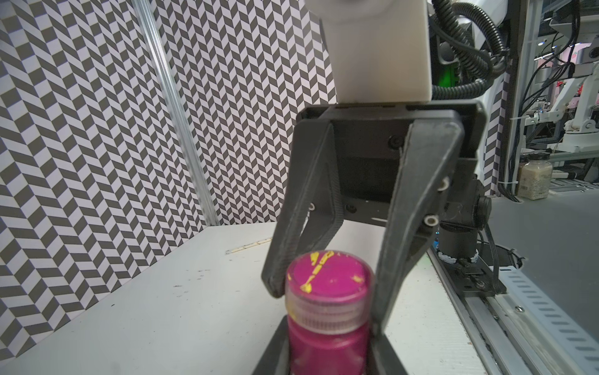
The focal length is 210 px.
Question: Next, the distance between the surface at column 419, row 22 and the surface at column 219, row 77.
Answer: 70.9 cm

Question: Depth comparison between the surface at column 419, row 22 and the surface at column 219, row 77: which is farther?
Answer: the surface at column 219, row 77

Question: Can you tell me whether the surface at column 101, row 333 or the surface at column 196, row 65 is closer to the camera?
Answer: the surface at column 101, row 333

